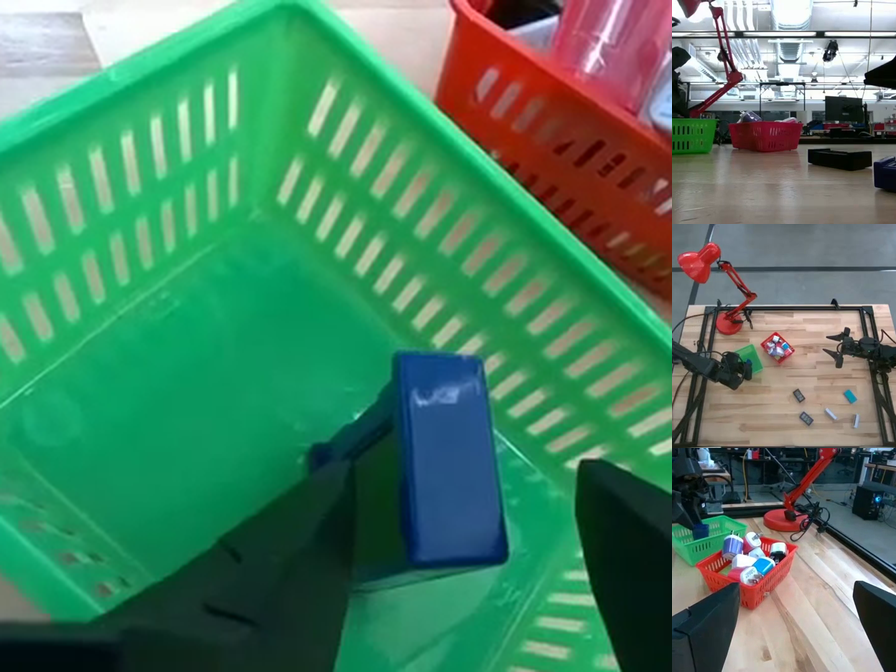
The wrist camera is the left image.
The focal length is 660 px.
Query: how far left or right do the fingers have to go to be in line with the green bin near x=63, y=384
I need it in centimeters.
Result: I'd say 8.5 cm left.
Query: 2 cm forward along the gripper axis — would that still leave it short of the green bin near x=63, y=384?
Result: yes
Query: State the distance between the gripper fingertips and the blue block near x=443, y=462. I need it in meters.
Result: 0.010 m away.
